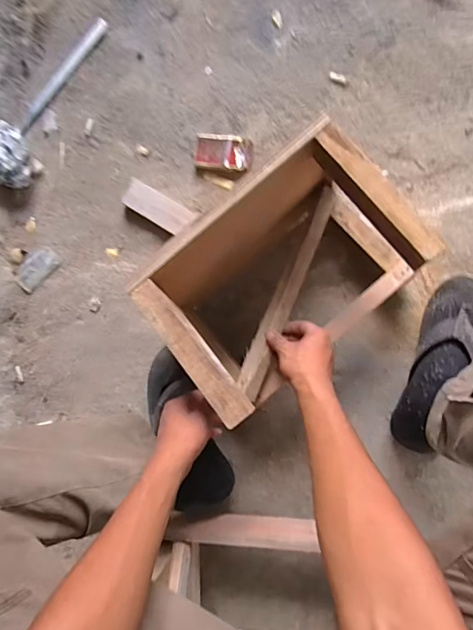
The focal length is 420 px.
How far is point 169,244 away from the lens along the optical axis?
52.0 cm

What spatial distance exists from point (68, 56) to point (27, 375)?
604mm

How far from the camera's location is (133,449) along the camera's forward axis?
562 millimetres

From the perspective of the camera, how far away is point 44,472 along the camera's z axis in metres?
0.471

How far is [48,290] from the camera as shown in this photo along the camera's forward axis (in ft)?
2.584

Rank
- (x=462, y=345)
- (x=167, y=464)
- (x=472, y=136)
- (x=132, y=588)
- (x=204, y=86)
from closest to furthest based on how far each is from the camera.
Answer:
(x=132, y=588), (x=167, y=464), (x=462, y=345), (x=472, y=136), (x=204, y=86)

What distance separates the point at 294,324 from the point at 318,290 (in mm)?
136

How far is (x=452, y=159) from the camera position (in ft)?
2.280

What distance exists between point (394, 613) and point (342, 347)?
1.443ft

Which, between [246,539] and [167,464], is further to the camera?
[246,539]

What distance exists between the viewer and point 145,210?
74.3cm

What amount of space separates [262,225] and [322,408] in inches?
12.01

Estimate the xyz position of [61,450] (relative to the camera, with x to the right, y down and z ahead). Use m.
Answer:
(-0.209, 0.162, 0.508)

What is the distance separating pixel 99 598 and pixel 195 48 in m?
0.826

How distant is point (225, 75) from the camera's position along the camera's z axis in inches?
29.85

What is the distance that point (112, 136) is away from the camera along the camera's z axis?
78.9 cm

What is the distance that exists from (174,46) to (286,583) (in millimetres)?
951

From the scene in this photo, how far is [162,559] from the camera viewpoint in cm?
59.1

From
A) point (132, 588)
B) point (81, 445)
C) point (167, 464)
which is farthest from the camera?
point (81, 445)

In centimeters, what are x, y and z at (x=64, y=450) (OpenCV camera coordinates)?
(-20.7, 16.3, 51.0)

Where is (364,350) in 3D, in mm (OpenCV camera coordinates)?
(208, 57, 689)

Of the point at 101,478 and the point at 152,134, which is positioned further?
the point at 152,134

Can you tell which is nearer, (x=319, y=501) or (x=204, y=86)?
(x=319, y=501)
